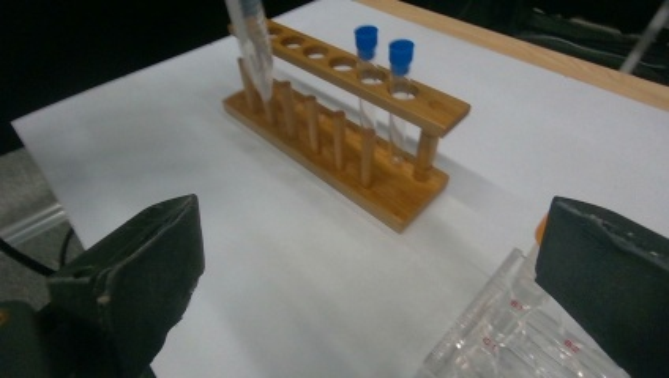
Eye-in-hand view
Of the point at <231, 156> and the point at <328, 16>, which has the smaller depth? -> the point at <231, 156>
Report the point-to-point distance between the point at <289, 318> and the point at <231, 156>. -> about 174 millimetres
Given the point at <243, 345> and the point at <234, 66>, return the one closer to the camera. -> the point at <243, 345>
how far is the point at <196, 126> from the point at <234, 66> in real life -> about 125 millimetres
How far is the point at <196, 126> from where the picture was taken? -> about 366 millimetres
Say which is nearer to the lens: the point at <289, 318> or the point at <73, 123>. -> the point at <289, 318>
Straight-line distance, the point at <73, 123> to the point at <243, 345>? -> about 330 millimetres
